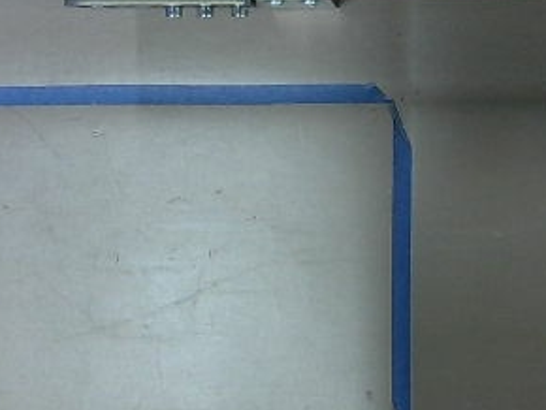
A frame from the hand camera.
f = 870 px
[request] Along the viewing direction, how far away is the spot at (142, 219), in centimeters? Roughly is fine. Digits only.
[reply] 47
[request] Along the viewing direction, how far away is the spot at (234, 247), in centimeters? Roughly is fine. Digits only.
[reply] 47
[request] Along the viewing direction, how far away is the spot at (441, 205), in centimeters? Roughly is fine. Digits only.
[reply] 45
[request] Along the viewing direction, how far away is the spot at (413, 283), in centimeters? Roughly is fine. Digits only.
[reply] 46
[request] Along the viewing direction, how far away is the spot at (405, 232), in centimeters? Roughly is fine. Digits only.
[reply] 46
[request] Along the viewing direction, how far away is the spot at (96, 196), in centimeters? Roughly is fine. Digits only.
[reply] 47
